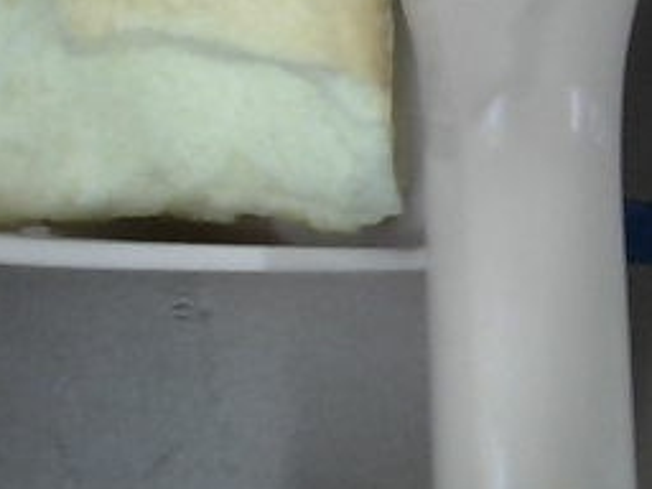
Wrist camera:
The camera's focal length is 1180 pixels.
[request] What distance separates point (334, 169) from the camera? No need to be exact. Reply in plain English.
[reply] About 154 millimeters.
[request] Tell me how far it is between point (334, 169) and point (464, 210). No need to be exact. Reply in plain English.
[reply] The distance is about 22 millimeters.
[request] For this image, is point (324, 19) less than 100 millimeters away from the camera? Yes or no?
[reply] No
